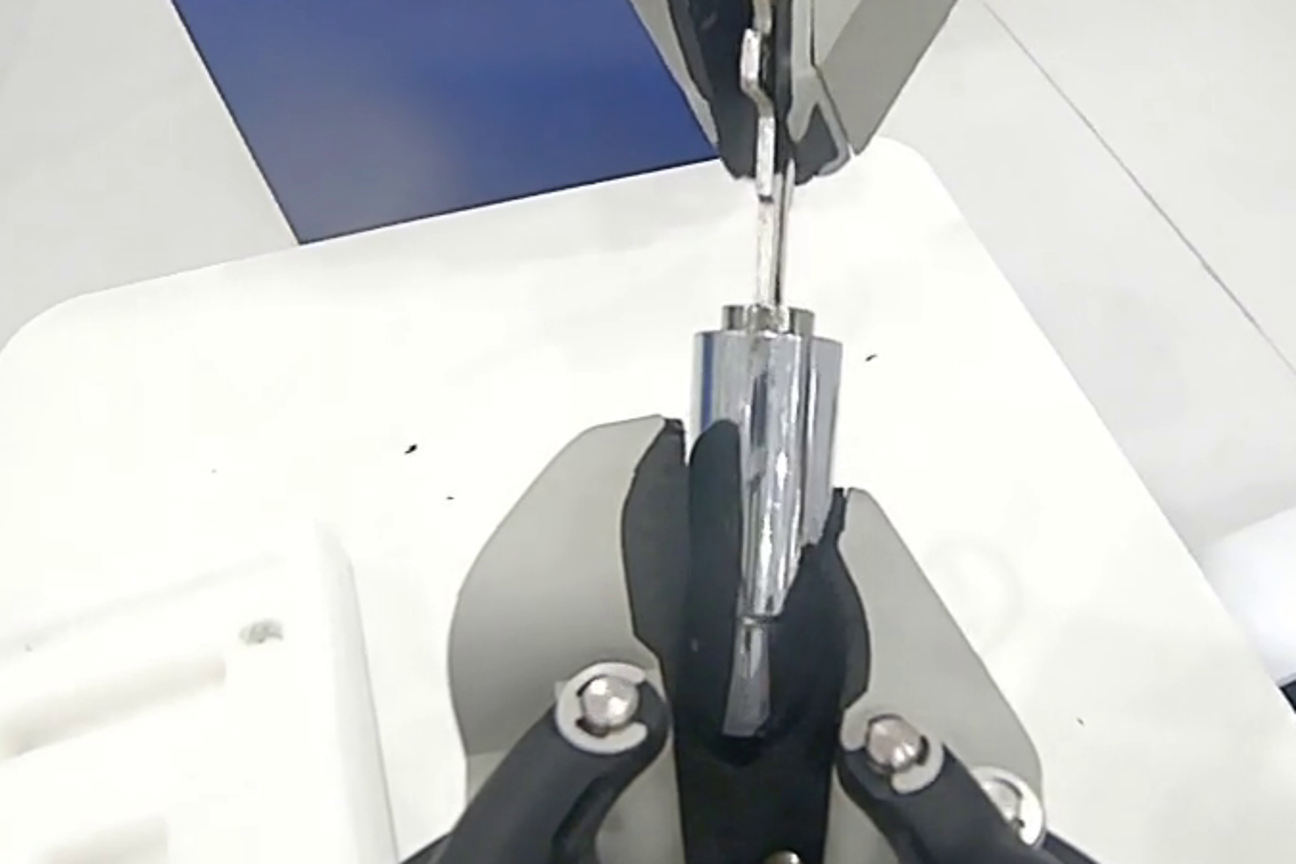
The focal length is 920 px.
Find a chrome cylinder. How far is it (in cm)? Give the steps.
Pixel: (765, 373)
Edge pixels: (768, 308), (768, 720)
Apparent span = 720 - 308 = 412 px
Actual span ≈ 5.2 cm
Distance from the camera = focal length * actual span / apparent span = 920 * 5.2 / 412 = 11.6 cm
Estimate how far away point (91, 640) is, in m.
0.39
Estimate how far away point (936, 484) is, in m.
0.47
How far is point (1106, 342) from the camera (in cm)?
137.2
